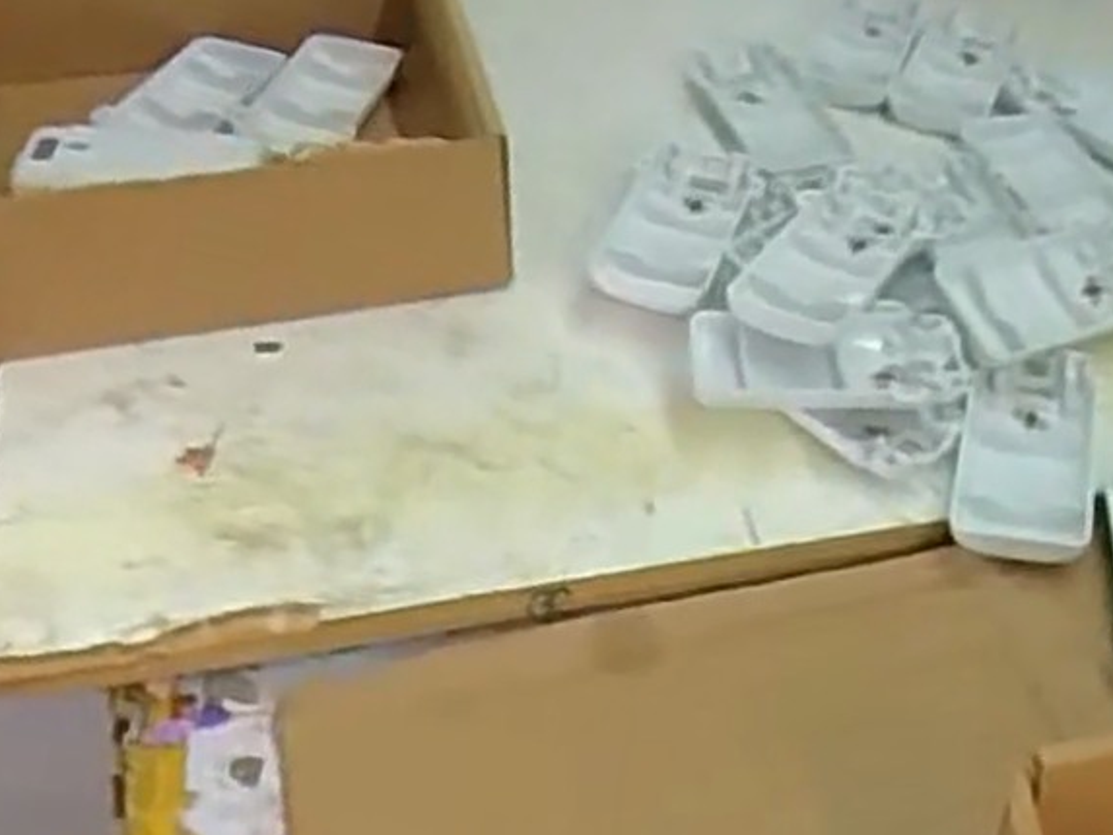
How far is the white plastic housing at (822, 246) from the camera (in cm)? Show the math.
Endpoints: (895, 174), (765, 334)
Actual size: about 7.7 cm
Size in pixels = sqrt((895 - 765)^2 + (334 - 174)^2) = 206 px
Focal length: about 1470 px
Distance from the camera = focal length * actual size / size in pixels = 1470 * 7.7 / 206 = 54.9 cm
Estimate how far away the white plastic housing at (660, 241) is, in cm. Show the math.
Endpoints: (715, 154), (635, 307)
Actual size: about 6.8 cm
Size in pixels = sqrt((715 - 635)^2 + (307 - 154)^2) = 173 px
Distance from the camera = focal length * actual size / size in pixels = 1470 * 6.8 / 173 = 57.8 cm
